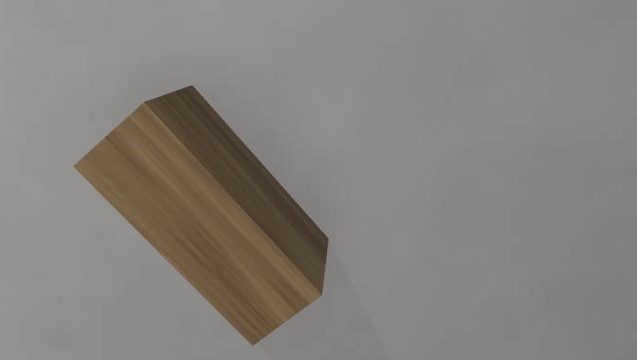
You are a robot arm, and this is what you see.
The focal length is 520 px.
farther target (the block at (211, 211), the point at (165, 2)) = the point at (165, 2)
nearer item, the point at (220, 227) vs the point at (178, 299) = the point at (220, 227)
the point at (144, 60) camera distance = 25.6 cm
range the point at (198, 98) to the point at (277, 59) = 4.2 cm
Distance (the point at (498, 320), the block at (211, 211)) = 17.4 cm
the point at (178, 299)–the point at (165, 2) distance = 15.5 cm
